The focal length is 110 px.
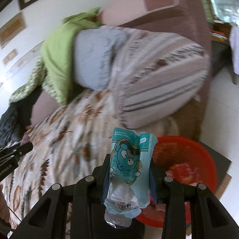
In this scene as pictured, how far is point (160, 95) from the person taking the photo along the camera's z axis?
239mm

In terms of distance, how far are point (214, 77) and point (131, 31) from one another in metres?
1.250

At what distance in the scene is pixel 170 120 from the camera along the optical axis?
1.027 feet

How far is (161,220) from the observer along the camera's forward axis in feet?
0.464

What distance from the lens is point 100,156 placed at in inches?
12.20

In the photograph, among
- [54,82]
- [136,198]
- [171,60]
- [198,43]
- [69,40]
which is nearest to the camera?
[136,198]

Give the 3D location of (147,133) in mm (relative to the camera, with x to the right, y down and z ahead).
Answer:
(27, 14, 109)

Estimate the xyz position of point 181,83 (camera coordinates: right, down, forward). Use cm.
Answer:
(14.0, -8.4, 22.4)

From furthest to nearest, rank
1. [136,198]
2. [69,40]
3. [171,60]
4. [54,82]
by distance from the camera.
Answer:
[54,82] → [69,40] → [171,60] → [136,198]

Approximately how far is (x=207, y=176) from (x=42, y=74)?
3.378 ft

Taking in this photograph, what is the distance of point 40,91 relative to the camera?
734 millimetres

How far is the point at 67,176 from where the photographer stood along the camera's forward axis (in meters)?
0.288

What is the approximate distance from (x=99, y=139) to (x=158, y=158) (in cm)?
18.7

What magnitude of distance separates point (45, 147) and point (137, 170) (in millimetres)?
515

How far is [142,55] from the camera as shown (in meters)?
0.304

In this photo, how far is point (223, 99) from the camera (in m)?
0.748

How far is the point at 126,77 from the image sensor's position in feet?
0.980

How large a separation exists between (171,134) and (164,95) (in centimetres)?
12.8

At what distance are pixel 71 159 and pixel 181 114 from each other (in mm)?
373

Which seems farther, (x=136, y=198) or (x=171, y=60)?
(x=171, y=60)

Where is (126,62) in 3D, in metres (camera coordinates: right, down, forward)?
(0.024, -0.233, 0.424)

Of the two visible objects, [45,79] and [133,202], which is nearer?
[133,202]

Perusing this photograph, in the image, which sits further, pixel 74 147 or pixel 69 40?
pixel 69 40
